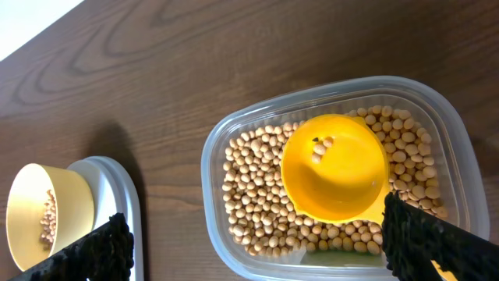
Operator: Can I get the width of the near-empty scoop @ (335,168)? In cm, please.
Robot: 6.4
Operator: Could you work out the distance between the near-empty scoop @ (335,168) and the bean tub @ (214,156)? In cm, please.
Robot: 8.8
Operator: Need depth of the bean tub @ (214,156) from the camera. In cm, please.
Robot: 19.1
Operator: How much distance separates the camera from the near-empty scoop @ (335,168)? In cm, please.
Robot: 17.5
